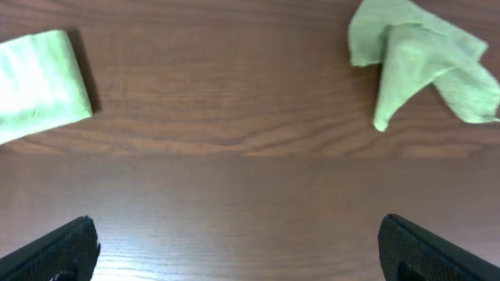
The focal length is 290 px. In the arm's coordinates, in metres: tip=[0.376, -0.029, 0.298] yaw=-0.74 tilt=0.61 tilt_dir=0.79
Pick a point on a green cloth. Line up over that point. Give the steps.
Green cloth: at (428, 52)
Spot straight below the gripper: (225, 198)
Error right in the picture ≈ 0.267 m
Error up in the picture ≈ 0.194 m
Picture right, in the arm's axes = (cos(yaw), sin(yaw)) = (cos(-0.74), sin(-0.74)) = (0.738, -0.674)
Picture up, in the arm's axes = (-sin(yaw), cos(yaw)) = (0.674, 0.738)
Move = error right × picture right + error up × picture up = 0.267 × (0.738, -0.674) + 0.194 × (0.674, 0.738) = (0.328, -0.037) m
New position = tip + move = (0.376, -0.029) + (0.328, -0.037) = (0.704, -0.066) m
Distance to move = √(0.328² + (-0.037)²) = 0.330 m
Lined up already (within 0.02 m)? 0.330 ≥ 0.02, so no
